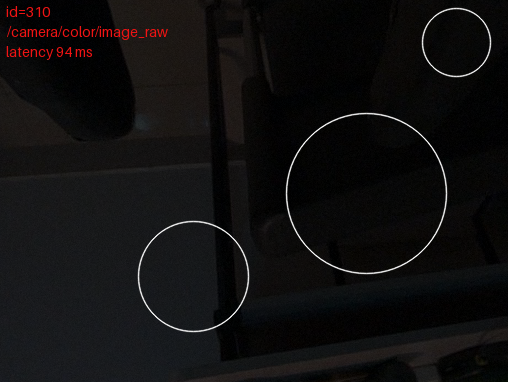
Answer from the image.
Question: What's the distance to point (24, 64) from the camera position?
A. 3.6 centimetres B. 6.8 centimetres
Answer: B.

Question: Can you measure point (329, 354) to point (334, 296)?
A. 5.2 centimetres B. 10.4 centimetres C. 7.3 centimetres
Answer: C.

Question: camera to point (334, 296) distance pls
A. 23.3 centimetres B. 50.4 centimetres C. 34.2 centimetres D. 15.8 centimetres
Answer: B.

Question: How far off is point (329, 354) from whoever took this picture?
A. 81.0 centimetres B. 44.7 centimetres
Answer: B.

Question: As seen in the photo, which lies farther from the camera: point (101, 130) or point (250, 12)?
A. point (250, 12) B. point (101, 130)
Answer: A.

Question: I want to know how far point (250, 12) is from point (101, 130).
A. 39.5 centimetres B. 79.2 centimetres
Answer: A.

